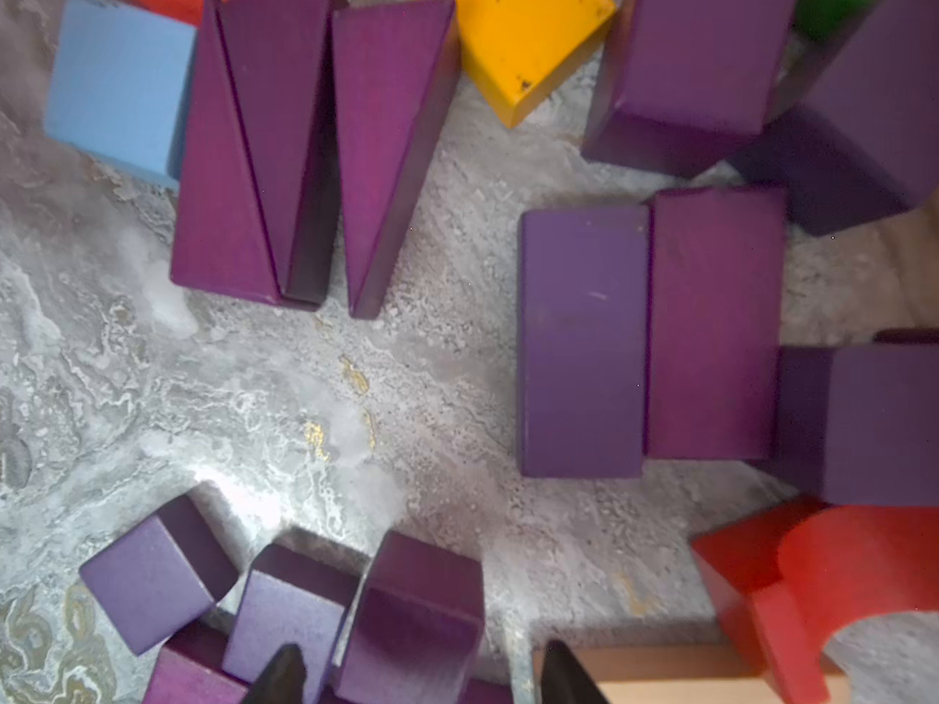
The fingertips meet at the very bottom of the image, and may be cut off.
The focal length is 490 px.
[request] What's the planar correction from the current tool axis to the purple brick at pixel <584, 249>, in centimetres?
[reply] right: 3.8 centimetres, up: 6.6 centimetres
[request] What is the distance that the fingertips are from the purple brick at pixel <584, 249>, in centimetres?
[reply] 9.3 centimetres
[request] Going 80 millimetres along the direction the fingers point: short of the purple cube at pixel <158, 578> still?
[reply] no
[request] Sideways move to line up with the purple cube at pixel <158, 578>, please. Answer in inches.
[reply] left: 2.8 inches
